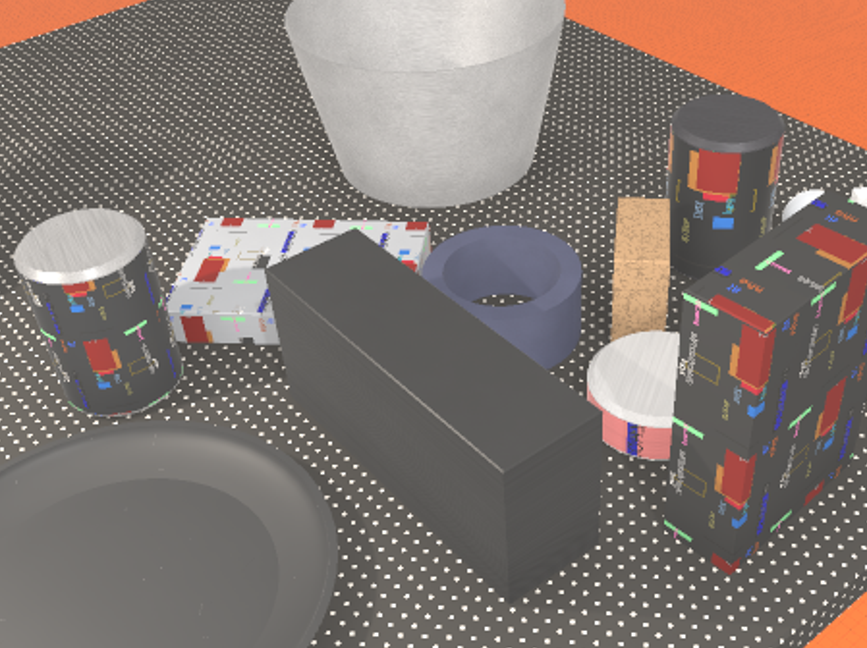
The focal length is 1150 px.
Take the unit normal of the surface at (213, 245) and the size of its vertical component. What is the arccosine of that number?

0°

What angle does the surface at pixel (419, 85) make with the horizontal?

80°

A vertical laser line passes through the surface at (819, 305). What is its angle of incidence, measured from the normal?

89°

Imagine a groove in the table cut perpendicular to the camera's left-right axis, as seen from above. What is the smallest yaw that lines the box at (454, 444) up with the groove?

33°

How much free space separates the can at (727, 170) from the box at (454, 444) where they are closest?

0.21 meters

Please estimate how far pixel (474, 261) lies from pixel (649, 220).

0.12 meters

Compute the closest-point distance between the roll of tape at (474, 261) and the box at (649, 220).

0.02 meters

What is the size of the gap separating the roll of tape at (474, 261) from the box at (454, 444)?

0.03 meters

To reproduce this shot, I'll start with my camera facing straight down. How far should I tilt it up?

52°

